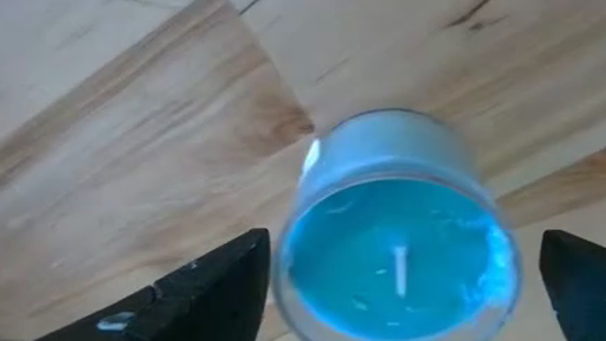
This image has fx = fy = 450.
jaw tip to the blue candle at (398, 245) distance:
0.014 m.
